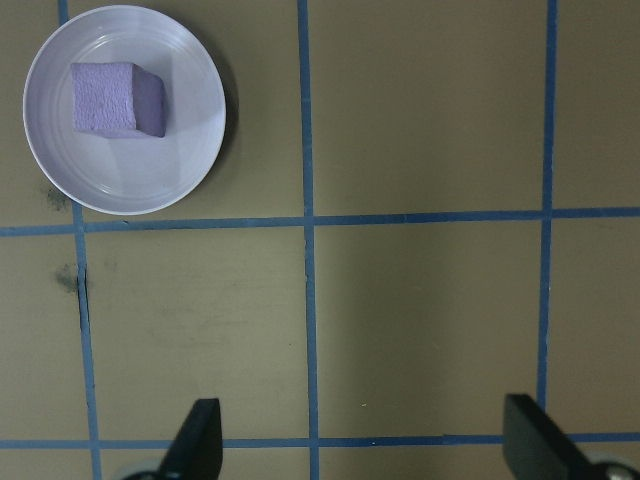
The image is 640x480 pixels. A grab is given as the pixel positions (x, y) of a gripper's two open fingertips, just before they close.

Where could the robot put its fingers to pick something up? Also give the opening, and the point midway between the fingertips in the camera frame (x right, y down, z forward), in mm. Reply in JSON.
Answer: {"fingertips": [[118, 55], [119, 150]], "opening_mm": 86, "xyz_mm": [-192, -125, 429]}

